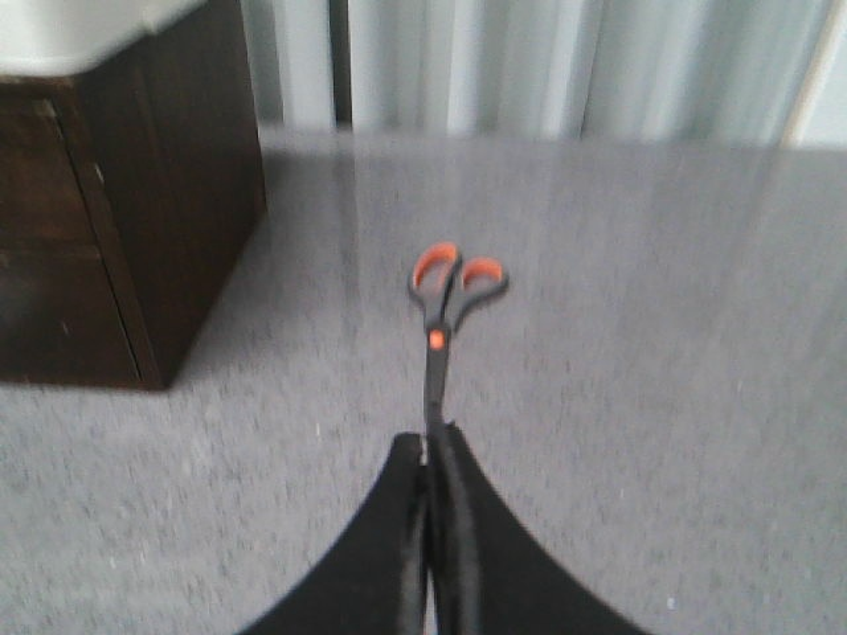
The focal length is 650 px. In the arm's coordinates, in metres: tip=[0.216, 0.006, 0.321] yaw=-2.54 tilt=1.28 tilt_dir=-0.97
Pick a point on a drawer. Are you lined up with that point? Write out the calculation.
Drawer: at (43, 205)
Spot straight below the gripper: below the image
Gap right in the image ~ -0.190 m
Gap up in the image ~ 0.216 m
Image right, in the arm's axes = (cos(yaw), sin(yaw)) = (cos(-2.54), sin(-2.54)) = (-0.824, -0.566)
Image up, in the arm's axes = (-sin(yaw), cos(yaw)) = (0.566, -0.824)
Move = gap right * image right + gap up * image up = -0.190 * (-0.824, -0.566) + 0.216 * (0.566, -0.824) = (0.279, -0.070) m
New position = tip + move = (0.216, 0.006) + (0.279, -0.070) = (0.495, -0.064) m
Length of the move = sqrt(0.279**2 + (-0.070)**2) = 0.288 m
Lined up (within 0.02 m)? 0.288 >= 0.02, so no
